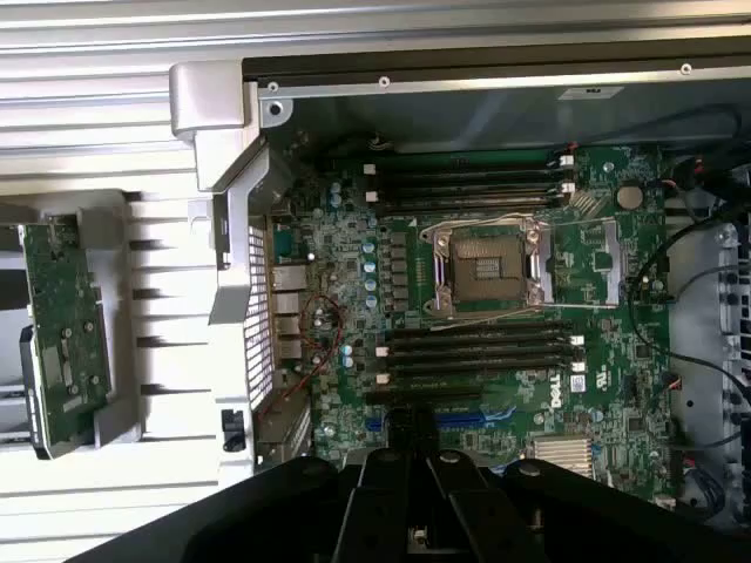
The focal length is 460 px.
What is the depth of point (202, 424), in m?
0.38
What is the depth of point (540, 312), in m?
0.36
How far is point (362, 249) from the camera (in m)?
0.36
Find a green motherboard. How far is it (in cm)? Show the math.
Pixel: (567, 380)
Endpoints: (304, 333), (629, 323)
Size in the image = √((629 − 304)² + (333 − 323)²) = 325 px
Physical size ≈ 25.5 cm
Distance = focal length × physical size ÷ size in the image = 460 × 25.5 ÷ 325 = 36.1 cm
